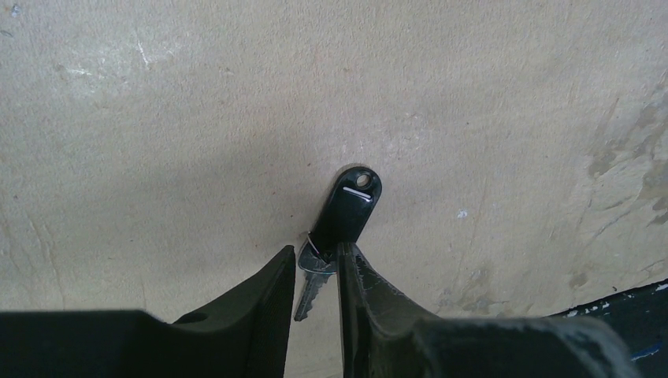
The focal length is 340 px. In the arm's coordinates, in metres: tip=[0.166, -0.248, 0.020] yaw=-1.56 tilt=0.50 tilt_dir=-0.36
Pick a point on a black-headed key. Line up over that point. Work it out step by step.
Black-headed key: pixel (349, 206)
Going straight down, the gripper lands at: (317, 236)
Error right in the picture ≈ 0.015 m
Error up in the picture ≈ 0.015 m
Picture right, in the arm's axes = (cos(yaw), sin(yaw)) = (cos(-1.56), sin(-1.56)) = (0.011, -1.000)
Picture up, in the arm's axes = (-sin(yaw), cos(yaw)) = (1.000, 0.011)
Move = error right × picture right + error up × picture up = 0.015 × (0.011, -1.000) + 0.015 × (1.000, 0.011) = (0.015, -0.015) m
Goal = tip + move = (0.166, -0.248) + (0.015, -0.015) = (0.181, -0.263) m
Distance to move = √(0.015² + (-0.015)²) = 0.021 m
Lined up to begin with (within 0.02 m)? 0.021 ≥ 0.02, so no
